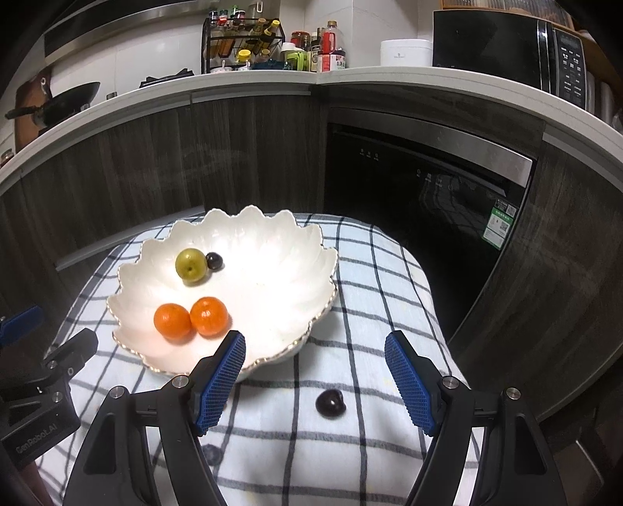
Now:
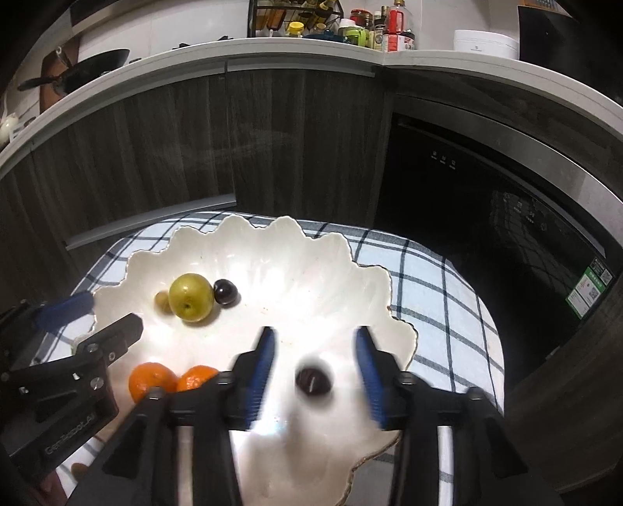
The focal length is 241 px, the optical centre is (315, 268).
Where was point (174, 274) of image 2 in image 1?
[175, 253]
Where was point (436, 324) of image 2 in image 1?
[366, 264]
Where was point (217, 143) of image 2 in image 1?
[187, 163]
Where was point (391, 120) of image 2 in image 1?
[327, 129]
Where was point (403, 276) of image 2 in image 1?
[339, 239]
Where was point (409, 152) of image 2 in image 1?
[343, 153]
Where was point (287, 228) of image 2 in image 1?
[253, 213]
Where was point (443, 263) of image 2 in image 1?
[371, 228]
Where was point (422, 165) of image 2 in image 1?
[354, 162]
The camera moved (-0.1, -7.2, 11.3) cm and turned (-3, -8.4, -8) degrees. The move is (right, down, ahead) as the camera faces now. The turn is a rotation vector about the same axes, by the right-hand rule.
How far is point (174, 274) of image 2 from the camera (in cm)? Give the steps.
In image 1: (175, 253)
Lens distortion: too large to triangulate
Estimated depth ≈ 23.8 cm
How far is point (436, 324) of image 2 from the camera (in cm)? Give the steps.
In image 1: (366, 264)
Lens distortion: too large to triangulate
Estimated depth ≈ 23.7 cm
